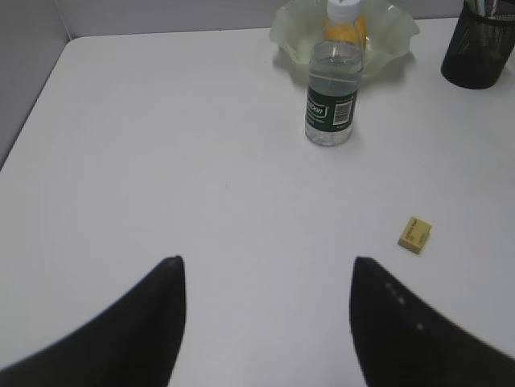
Query: One person says the loose eraser seen at (414, 234) is left of the bottle seen at (331, 100) in the camera view; another says right. Which word did the correct person use: right or left?
Result: right
Query: For a grab at the centre of this view, which way should the robot correct to get the loose eraser seen at (414, 234), left or right?
Result: right
